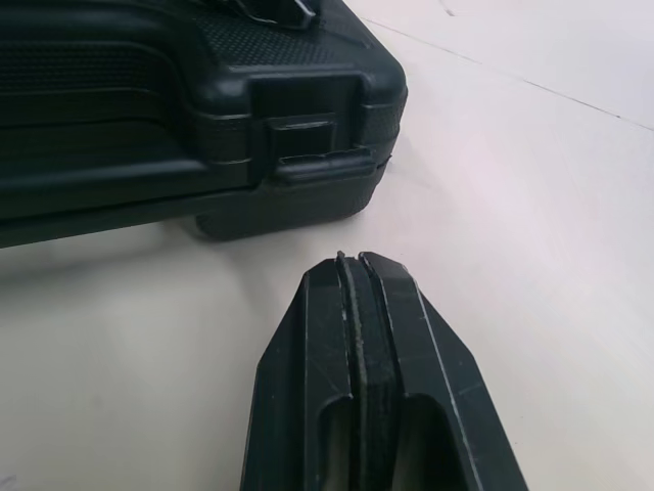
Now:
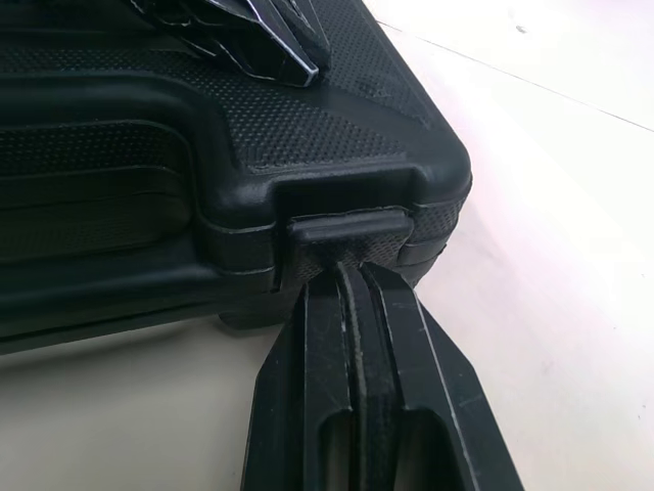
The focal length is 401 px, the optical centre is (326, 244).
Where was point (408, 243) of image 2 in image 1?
[360, 145]
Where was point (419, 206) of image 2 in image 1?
[366, 106]
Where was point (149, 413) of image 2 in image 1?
[139, 310]
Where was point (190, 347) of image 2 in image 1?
[171, 257]
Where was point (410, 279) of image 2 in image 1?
[361, 188]
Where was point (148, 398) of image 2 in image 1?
[137, 298]
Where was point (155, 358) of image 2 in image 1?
[139, 267]
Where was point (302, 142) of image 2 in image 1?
[267, 54]
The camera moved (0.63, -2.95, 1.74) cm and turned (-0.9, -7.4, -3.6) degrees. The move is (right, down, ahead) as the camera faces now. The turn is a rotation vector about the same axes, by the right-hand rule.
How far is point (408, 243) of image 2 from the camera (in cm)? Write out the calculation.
Match in image 1: (360, 145)
Lens distortion: small
Without the rotation = (360, 145) rotated by (0.9, 7.4, 3.6) degrees = (420, 140)
Parallax in y = 140 - 243 = -103 px
Pixels from centre = 140 - 244 = -104 px
Depth = (focal length × move down - pixels from centre × move ahead) / parallax = (401 × (-2.95) - (-104) × 1.74) / (-103) = (-1182.95 - (-180.96)) / (-103) = -1001.99 / (-103) = 9.7 cm
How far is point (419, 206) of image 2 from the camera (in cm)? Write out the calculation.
Match in image 1: (366, 106)
Lens distortion: small
Without the rotation = (366, 106) rotated by (0.9, 7.4, 3.6) degrees = (429, 100)
Parallax in y = 100 - 206 = -106 px
Pixels from centre = 100 - 244 = -144 px
Depth = (focal length × move down - pixels from centre × move ahead) / parallax = (401 × (-2.95) - (-144) × 1.74) / (-106) = (-1182.95 - (-250.56)) / (-106) = -932.39 / (-106) = 8.8 cm
